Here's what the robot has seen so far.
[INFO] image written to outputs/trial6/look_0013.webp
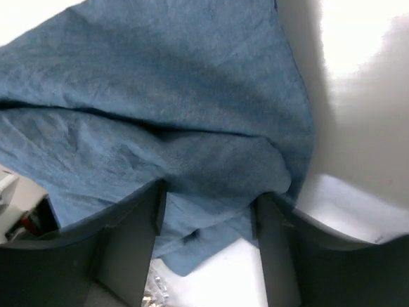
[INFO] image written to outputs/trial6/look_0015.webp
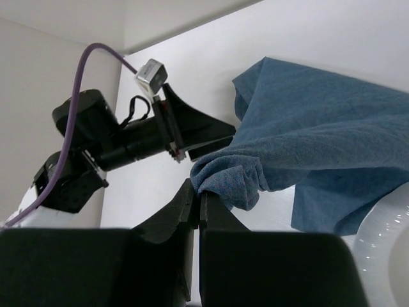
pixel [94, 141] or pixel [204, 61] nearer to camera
Pixel [94, 141]
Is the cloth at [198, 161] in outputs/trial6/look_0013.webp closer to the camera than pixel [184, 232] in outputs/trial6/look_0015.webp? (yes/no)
No
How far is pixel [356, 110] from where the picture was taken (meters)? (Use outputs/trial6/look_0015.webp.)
~0.297 m
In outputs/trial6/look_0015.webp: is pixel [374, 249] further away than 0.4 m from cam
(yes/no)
No
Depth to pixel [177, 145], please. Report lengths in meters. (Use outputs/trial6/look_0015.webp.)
~0.338 m
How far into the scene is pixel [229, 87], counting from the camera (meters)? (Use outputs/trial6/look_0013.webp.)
~0.133 m
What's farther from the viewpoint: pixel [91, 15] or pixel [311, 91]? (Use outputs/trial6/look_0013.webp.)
Pixel [91, 15]
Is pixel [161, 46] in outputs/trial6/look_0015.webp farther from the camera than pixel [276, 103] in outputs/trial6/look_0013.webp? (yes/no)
Yes
